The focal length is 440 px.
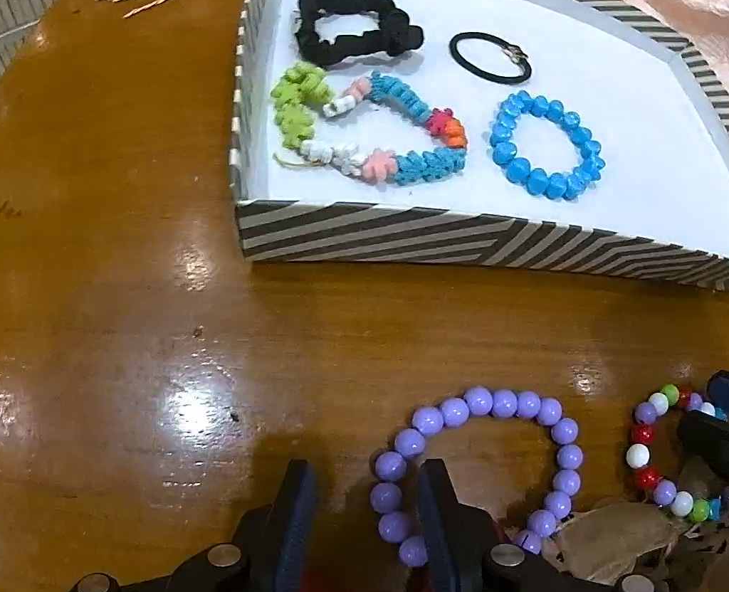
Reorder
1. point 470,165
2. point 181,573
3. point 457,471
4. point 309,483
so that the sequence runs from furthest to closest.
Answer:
point 470,165 > point 457,471 > point 309,483 > point 181,573

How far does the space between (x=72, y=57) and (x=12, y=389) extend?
0.177 m

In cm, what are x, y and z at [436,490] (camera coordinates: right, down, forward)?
(1.8, 4.6, 9.7)

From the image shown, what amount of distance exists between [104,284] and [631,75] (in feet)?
1.099

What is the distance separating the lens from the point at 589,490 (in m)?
0.131

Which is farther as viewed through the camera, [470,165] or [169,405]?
[470,165]

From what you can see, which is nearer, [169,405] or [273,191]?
[169,405]

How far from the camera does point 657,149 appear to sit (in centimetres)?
21.2

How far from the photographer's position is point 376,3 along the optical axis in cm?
19.1

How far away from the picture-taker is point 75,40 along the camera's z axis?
6.99 inches

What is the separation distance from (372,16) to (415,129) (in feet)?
0.292

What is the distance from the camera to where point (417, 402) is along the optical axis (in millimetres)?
134

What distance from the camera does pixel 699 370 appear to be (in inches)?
6.33

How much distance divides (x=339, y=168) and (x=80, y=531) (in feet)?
0.504

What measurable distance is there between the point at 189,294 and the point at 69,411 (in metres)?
0.057

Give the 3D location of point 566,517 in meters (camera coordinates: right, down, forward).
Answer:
(0.068, 0.071, 0.120)

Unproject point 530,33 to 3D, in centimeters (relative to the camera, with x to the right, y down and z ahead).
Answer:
(10.1, -16.9, 22.6)

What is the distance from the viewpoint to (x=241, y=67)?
0.125 metres

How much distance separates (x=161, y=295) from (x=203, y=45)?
13.6 cm

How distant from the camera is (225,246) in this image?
14.4cm

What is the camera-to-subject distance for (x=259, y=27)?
0.514ft

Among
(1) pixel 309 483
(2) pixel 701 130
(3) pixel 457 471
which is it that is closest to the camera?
(1) pixel 309 483

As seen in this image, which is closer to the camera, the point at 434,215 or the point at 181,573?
the point at 181,573
